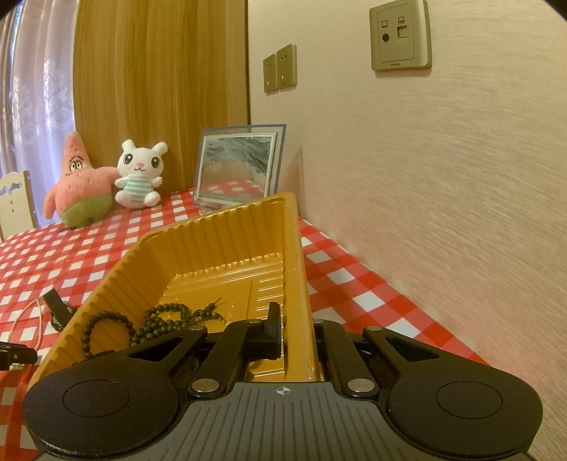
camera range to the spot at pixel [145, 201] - 56.2 centimeters
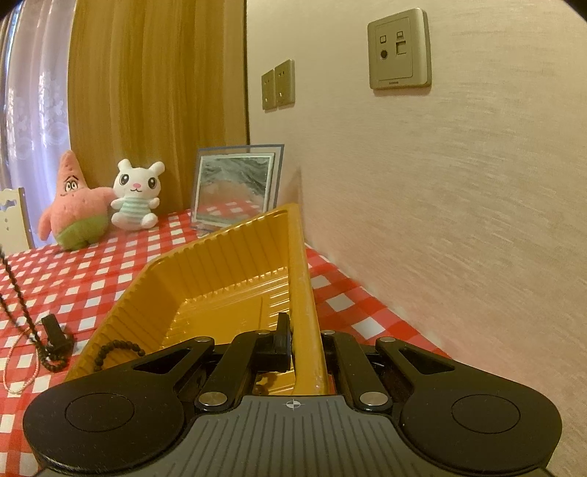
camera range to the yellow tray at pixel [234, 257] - 26.8 centimeters
